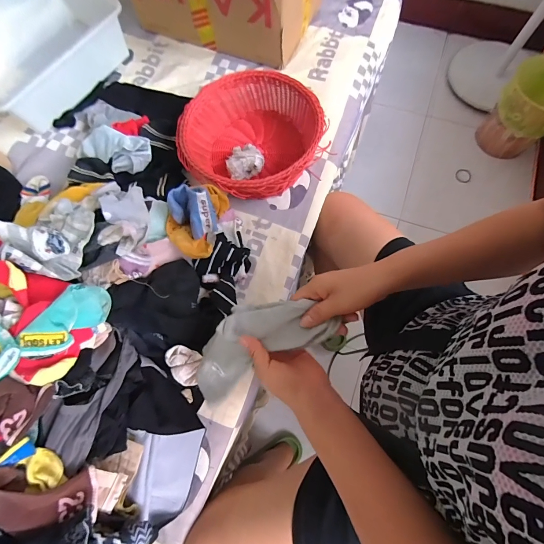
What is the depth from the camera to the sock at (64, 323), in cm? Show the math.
Edge pixels: (23, 357), (103, 288)
Physical size parallel to the image plane: about 14.2 cm
Apparent size = sqrt((103 - 23)^2 + (357 - 288)^2) = 106 px
Focal length: about 310 px
Depth = focal length * physical size / apparent size = 310 * 14.2 / 106 = 41.5 cm
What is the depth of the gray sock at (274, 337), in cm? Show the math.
Edge pixels: (203, 396), (339, 318)
Physical size parallel to the image plane: about 21.4 cm
Apparent size = sqrt((339 - 203)^2 + (396 - 318)^2) = 157 px
Depth = focal length * physical size / apparent size = 310 * 21.4 / 157 = 42.3 cm
